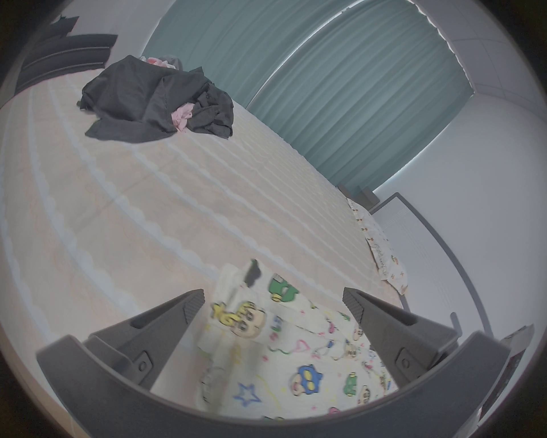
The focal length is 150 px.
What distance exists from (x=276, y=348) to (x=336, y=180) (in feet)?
5.64

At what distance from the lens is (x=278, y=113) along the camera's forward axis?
48.13 inches

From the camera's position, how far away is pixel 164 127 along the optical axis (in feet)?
0.77

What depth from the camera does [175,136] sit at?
26.4cm

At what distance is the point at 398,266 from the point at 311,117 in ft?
4.57

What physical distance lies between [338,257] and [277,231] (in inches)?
9.14

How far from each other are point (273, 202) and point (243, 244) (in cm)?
16.8

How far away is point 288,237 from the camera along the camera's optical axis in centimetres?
30.4

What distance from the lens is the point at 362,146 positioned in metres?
1.30

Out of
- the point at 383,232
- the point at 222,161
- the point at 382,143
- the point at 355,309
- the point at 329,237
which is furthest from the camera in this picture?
the point at 382,143

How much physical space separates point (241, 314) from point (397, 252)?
1284 millimetres

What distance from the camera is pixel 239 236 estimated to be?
22.1 cm

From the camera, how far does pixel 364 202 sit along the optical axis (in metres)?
1.48

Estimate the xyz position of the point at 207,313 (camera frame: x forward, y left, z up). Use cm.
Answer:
(12.6, 6.5, -9.5)

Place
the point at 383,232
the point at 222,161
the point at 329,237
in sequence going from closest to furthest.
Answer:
1. the point at 222,161
2. the point at 329,237
3. the point at 383,232

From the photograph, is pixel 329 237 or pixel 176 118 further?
pixel 329 237

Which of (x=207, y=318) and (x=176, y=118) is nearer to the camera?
(x=207, y=318)

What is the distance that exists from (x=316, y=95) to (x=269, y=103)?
1.449 feet

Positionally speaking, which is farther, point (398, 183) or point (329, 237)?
point (398, 183)

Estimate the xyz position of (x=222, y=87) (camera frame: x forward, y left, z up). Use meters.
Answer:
(1.095, 0.484, 1.279)

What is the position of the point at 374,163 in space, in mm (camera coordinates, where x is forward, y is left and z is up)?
(1384, -1133, 615)

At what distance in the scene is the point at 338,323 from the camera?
8.76 inches

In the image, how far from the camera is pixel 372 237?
0.80 metres
